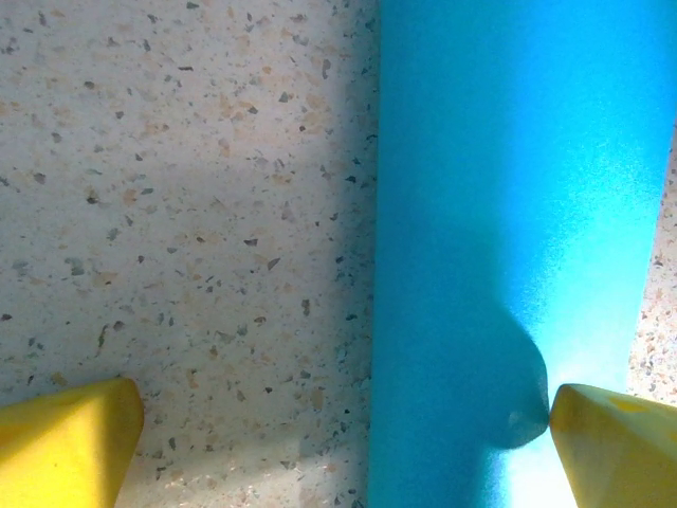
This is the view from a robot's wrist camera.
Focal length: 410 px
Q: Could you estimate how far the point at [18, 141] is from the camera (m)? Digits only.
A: 0.089
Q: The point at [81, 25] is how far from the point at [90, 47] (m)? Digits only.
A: 0.005
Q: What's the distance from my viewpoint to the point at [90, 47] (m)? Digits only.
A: 0.092
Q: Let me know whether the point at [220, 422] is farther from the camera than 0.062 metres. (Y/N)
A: Y
